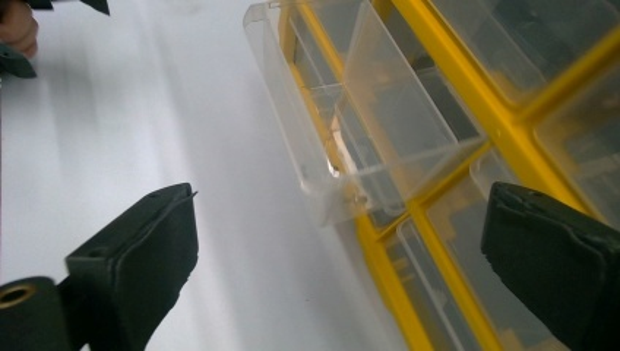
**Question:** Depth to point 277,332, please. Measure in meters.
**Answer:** 0.282 meters.

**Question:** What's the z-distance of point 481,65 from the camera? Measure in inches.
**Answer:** 6.0 inches.

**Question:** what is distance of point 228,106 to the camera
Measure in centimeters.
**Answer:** 38.8 centimeters.

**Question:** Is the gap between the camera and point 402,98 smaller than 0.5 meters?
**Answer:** Yes.

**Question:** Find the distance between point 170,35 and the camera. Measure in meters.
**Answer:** 0.427 meters.

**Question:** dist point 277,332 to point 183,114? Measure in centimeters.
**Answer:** 25.9 centimeters.

